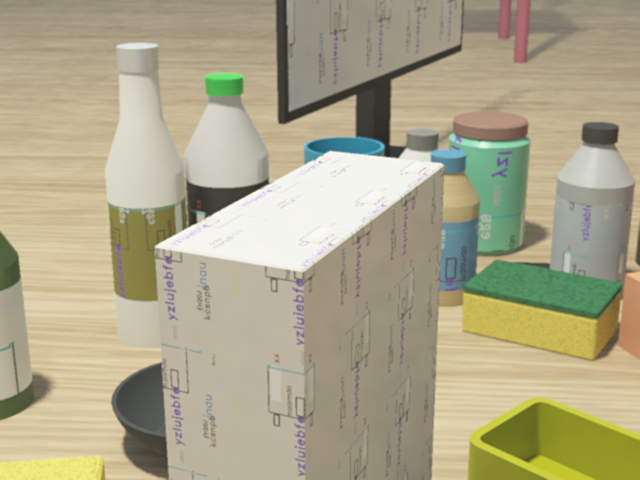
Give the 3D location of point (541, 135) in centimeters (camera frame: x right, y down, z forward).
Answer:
(33.0, -15.6, 145.5)

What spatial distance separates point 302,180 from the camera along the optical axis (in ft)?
1.411

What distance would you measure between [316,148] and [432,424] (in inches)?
20.06

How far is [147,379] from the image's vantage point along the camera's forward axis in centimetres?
66.0

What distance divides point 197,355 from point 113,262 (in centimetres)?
42.0

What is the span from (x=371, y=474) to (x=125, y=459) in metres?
0.244

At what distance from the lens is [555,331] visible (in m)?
0.751

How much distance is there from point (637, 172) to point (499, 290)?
0.569 m

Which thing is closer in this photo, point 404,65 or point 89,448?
point 89,448

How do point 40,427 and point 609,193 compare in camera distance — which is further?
point 609,193

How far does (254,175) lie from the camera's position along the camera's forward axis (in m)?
0.769

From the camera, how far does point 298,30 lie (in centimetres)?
97.5

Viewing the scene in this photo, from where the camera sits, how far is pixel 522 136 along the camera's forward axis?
3.071 ft

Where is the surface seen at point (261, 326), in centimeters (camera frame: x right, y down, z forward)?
(-2.0, 3.0, 34.1)

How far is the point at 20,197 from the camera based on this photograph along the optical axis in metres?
1.158

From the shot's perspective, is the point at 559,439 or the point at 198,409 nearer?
the point at 198,409

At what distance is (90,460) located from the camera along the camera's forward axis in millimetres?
554
